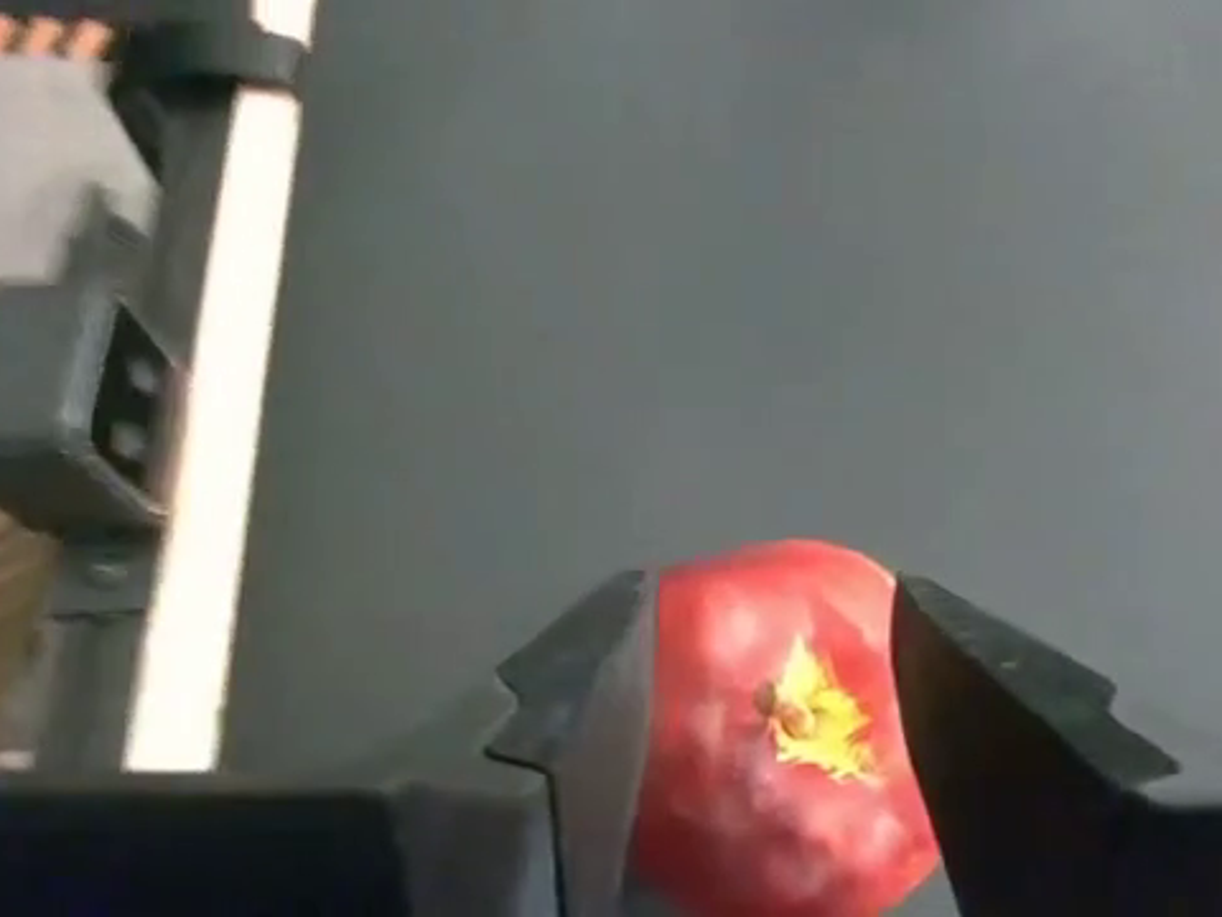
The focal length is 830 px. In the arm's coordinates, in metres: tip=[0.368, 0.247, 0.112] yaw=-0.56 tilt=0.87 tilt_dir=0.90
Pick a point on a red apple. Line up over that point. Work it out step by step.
Red apple: pixel (782, 831)
Going straight down, the gripper lands at: (740, 675)
Offset right in the picture ≈ 0.007 m
Offset up in the picture ≈ -0.025 m
Picture right, in the arm's axes = (cos(yaw), sin(yaw)) = (cos(-0.56), sin(-0.56)) = (0.847, -0.531)
Picture up, in the arm's axes = (-sin(yaw), cos(yaw)) = (0.531, 0.847)
Move = offset right · picture right + offset up · picture up = 0.007 · (0.847, -0.531) + (-0.025) · (0.531, 0.847) = (-0.007, -0.025) m
Target = tip + move = (0.368, 0.247) + (-0.007, -0.025) = (0.361, 0.222) m
Length of the move = √((-0.007)² + (-0.025)²) = 0.026 m
Lined up before moving (within 0.02 m)? 0.026 ≥ 0.02, so no
